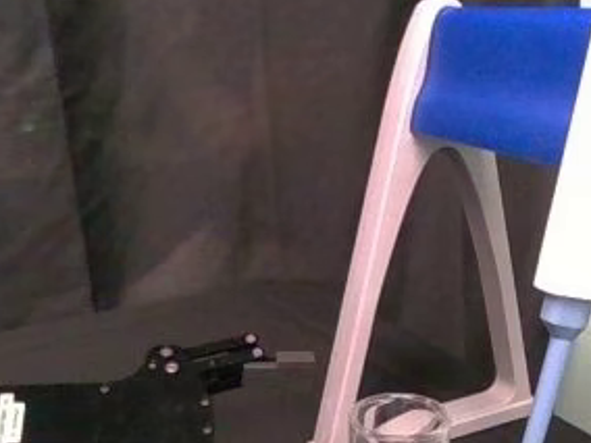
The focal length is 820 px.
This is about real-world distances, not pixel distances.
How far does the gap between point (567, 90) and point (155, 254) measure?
1.693 ft

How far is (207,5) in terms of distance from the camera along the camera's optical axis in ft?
2.484

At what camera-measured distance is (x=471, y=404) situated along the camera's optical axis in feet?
1.846

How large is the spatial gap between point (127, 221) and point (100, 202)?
0.032 m

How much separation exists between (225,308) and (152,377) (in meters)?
0.415

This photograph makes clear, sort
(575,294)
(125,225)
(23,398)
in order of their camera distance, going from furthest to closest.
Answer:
1. (125,225)
2. (23,398)
3. (575,294)

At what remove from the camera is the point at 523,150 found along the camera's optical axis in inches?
15.12

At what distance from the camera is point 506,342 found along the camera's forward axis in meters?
0.544

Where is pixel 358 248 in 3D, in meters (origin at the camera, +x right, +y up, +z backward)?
(0.038, -0.017, -0.491)

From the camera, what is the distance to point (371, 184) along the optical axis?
1.595 feet

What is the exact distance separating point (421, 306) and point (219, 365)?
550mm

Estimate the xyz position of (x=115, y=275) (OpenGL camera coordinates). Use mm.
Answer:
(-170, -53, -785)

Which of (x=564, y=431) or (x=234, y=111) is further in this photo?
(x=234, y=111)

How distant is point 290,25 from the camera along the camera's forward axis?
0.784 meters

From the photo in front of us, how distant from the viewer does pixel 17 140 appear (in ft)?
2.340

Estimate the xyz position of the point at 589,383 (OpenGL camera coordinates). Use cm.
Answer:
(34.7, -19.1, -93.6)

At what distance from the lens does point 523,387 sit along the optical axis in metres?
0.562

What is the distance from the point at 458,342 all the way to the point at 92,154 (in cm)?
44.5

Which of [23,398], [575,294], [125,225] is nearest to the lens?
[575,294]

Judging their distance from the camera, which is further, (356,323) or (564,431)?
(564,431)

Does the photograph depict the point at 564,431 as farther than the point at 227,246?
No

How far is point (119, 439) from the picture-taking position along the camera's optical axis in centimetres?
32.8

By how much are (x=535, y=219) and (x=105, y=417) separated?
0.613 m
